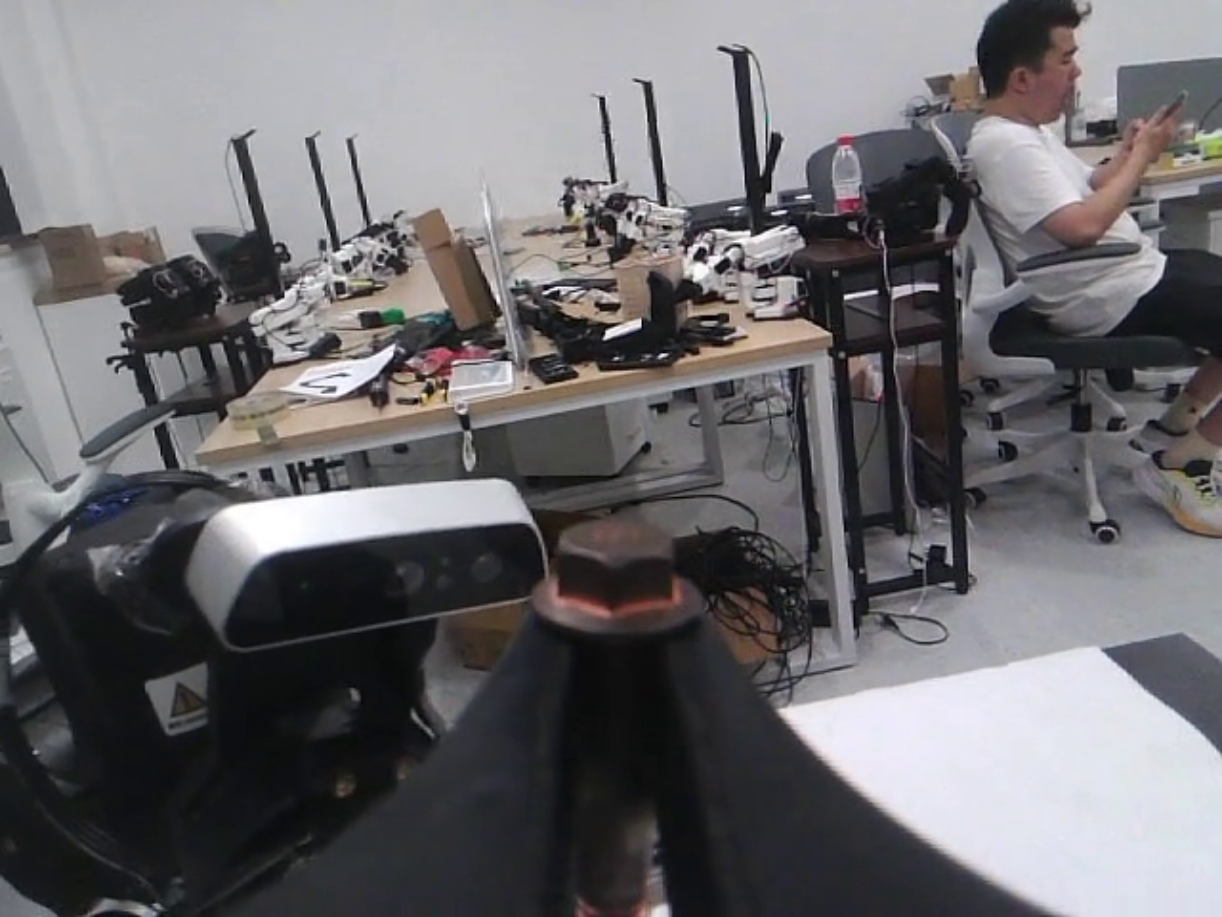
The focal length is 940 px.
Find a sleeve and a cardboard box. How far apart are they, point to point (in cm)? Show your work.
Sleeve: at (1024, 186), depth ≈ 213.8 cm
Cardboard box: at (455, 268), depth ≈ 214.0 cm
Offset in the image plane ≈ 130.2 cm
Depth offset = 214.0 − 213.8 = 0.2 cm
Straight-line distance = √(offset in the image plane² + depth offset²) = √(130.2² + 0.2²) = 130.2 cm
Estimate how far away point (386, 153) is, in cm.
425.5
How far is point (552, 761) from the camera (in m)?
0.082
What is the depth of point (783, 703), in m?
1.926
